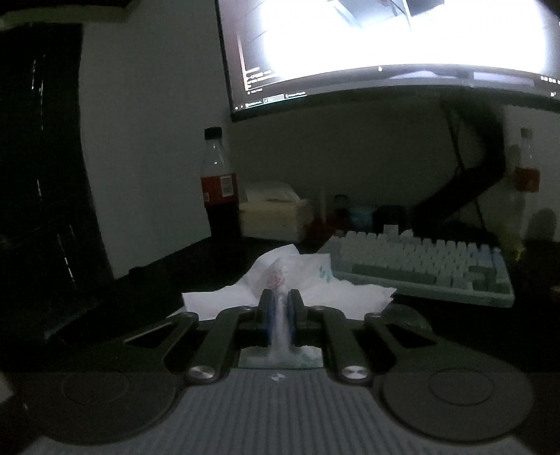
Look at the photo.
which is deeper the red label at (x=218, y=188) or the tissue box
the tissue box
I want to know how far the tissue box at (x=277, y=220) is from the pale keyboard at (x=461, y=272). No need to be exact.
around 36cm
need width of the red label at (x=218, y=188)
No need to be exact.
around 6cm
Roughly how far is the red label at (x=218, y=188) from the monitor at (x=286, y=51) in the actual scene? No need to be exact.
around 24cm
